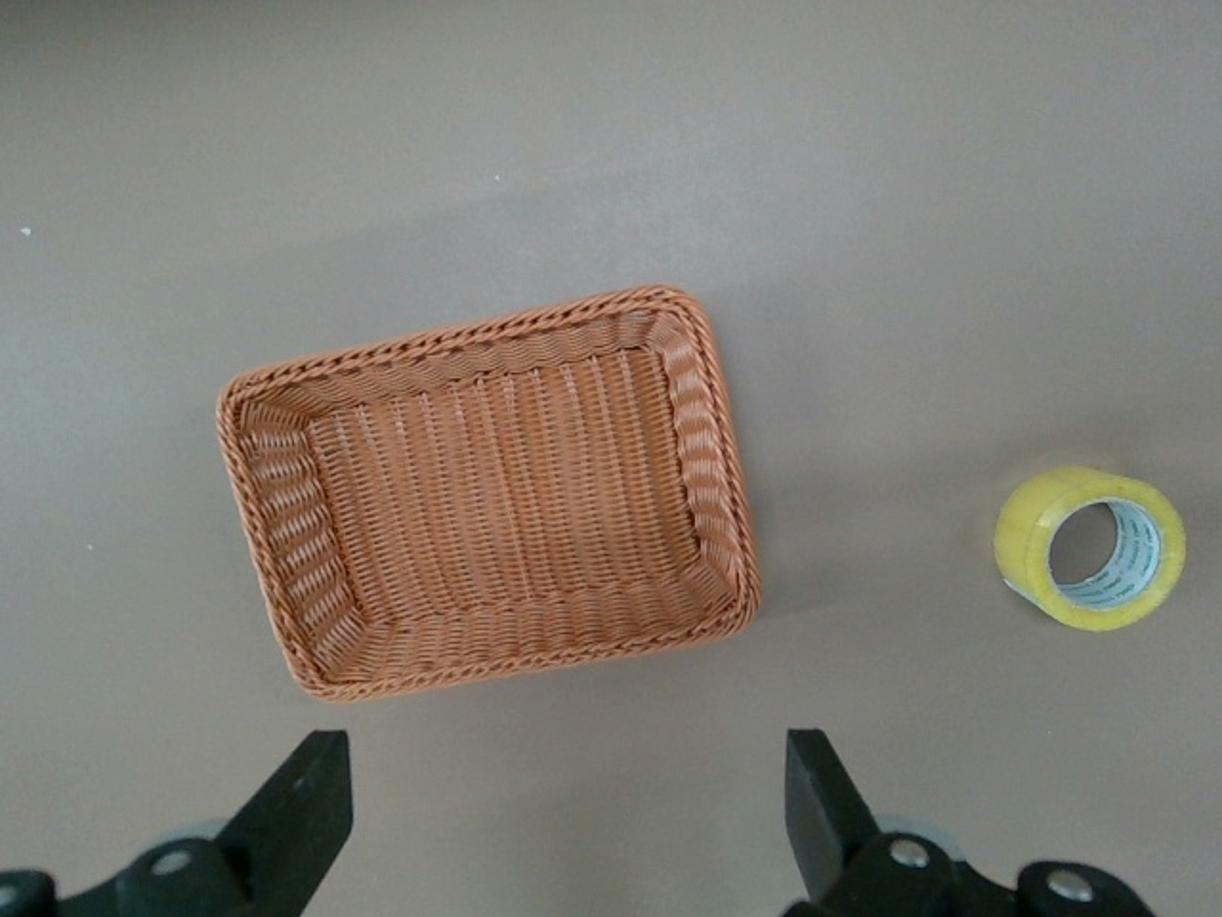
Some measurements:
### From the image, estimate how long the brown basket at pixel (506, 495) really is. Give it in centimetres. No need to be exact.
35

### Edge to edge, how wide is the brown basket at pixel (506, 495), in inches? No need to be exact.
10

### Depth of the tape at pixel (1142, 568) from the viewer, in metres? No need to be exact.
0.52

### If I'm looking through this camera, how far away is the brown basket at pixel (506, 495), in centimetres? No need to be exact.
57

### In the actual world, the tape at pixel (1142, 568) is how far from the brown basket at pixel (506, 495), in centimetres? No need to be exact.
46

